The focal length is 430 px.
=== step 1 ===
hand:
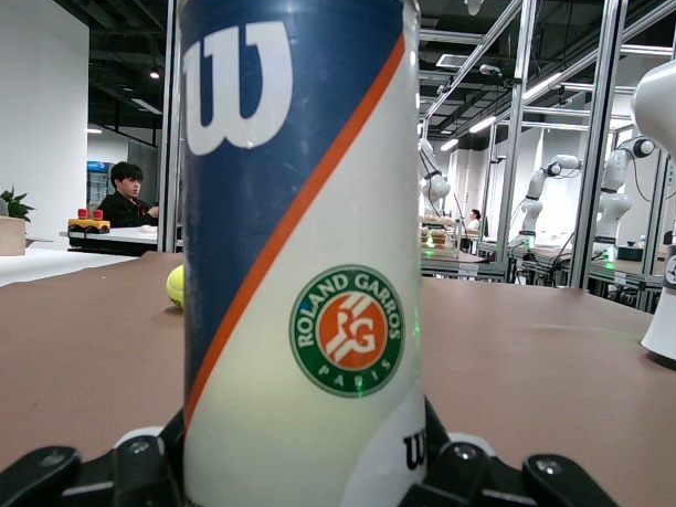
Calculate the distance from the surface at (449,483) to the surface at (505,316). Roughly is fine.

around 713 mm

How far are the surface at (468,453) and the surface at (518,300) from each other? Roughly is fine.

around 888 mm

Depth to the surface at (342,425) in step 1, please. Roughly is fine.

around 91 mm

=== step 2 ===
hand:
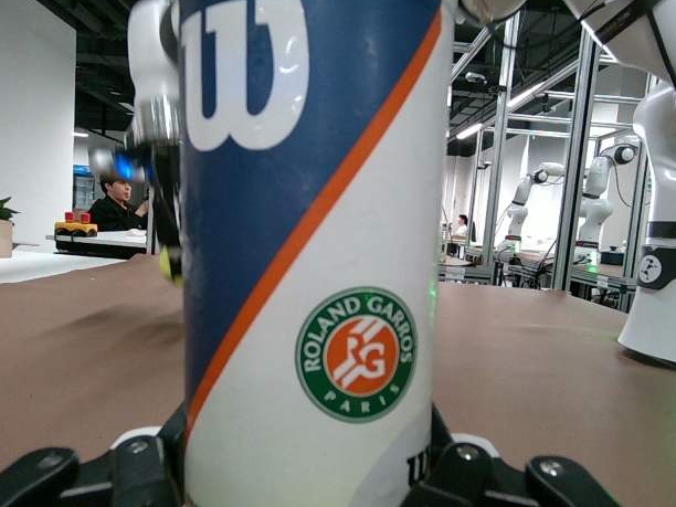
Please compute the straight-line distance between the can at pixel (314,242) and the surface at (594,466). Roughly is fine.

around 306 mm

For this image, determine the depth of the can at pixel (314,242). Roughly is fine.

around 84 mm

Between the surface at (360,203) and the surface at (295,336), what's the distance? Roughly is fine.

around 30 mm

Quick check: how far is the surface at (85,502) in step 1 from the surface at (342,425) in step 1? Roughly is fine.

around 66 mm

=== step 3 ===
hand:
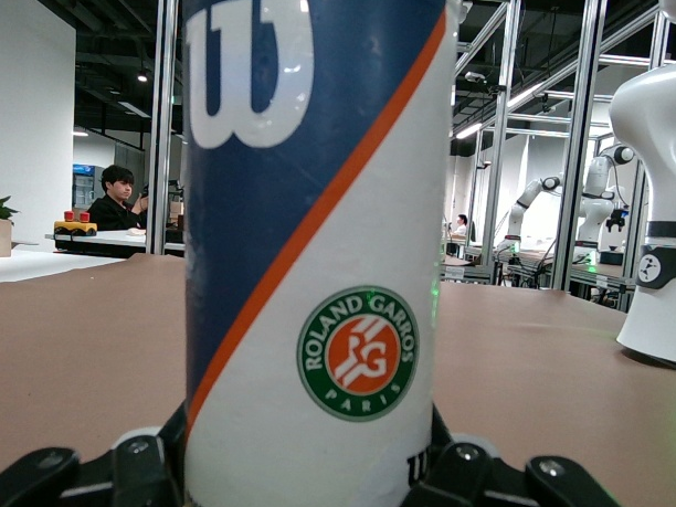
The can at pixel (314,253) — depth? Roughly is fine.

around 85 mm

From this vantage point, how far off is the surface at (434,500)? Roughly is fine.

around 86 mm

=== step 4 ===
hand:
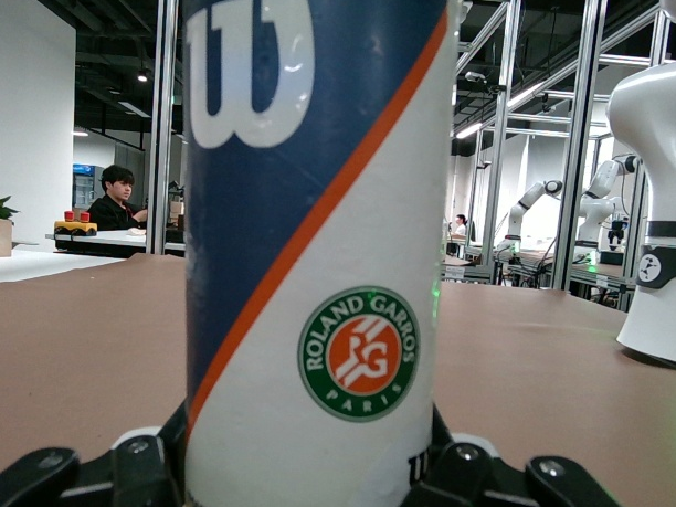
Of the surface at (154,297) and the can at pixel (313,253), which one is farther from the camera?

the surface at (154,297)

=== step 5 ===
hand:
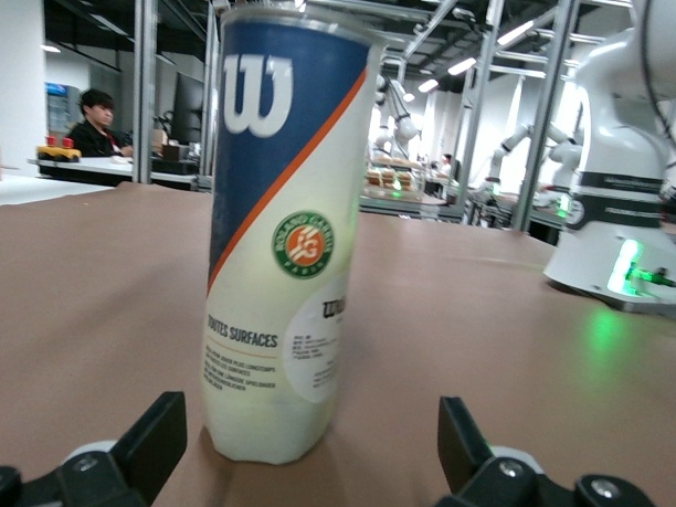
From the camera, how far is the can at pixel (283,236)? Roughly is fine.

around 184 mm

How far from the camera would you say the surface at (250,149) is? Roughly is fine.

around 177 mm

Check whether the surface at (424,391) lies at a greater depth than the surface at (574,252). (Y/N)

N

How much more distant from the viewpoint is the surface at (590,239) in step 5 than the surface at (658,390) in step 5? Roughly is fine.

around 274 mm

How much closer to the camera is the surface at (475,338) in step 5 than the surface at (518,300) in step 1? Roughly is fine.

492 mm

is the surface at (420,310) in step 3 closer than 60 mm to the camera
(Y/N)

N

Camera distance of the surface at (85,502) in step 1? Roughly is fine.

around 100 mm

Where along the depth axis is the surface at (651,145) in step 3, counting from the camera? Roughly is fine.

around 571 mm

